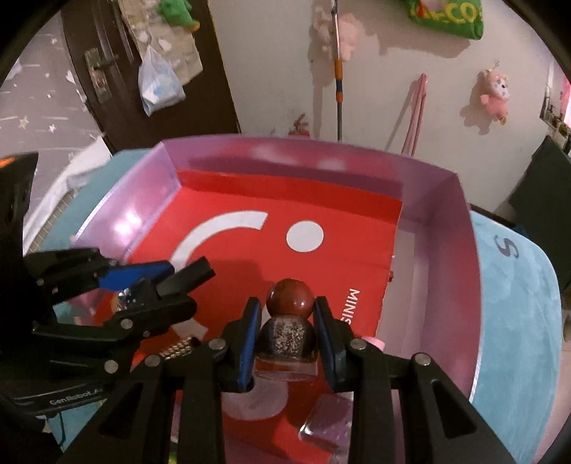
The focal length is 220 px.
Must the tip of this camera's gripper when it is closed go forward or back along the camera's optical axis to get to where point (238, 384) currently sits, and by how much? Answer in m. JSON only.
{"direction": "back", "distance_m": 0.065}

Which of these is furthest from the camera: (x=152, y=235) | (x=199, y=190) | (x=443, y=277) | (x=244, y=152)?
(x=199, y=190)

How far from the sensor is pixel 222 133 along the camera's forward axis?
3.801ft

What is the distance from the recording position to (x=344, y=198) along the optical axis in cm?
18.1

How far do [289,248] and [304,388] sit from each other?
0.364 feet

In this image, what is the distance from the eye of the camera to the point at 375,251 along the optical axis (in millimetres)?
166

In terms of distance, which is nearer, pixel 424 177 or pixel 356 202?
pixel 424 177

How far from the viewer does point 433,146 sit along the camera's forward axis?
2.782 feet

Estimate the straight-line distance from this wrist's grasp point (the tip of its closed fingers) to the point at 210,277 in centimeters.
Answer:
5.5

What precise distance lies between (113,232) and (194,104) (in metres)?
1.035

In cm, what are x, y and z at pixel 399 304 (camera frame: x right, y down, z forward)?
(8.5, 4.3, 14.5)

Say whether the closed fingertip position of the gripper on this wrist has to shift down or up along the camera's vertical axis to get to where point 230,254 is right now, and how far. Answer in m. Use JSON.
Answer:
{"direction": "up", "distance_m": 0.031}

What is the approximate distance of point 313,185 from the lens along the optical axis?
7.27 inches

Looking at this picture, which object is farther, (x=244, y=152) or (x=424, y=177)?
(x=244, y=152)

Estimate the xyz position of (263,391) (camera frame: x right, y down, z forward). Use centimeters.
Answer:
(-1.3, 8.1, 10.4)

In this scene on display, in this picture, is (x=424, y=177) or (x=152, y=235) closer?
(x=424, y=177)

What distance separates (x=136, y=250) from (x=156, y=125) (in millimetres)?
857

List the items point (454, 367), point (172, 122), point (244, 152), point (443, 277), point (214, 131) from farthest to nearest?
point (214, 131) → point (172, 122) → point (244, 152) → point (443, 277) → point (454, 367)

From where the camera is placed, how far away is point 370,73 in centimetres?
69.9

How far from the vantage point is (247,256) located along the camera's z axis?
18.7 centimetres

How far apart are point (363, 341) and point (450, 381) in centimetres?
4.1

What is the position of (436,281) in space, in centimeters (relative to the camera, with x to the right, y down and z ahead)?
(11.1, 2.5, 13.3)

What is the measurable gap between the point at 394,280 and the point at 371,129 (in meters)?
1.084

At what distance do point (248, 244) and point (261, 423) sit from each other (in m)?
0.146

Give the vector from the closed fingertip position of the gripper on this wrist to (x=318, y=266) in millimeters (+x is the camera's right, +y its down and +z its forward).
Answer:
(24, -22, 41)

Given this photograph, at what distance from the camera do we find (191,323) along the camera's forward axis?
6.19 inches

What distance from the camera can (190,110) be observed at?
0.870 metres
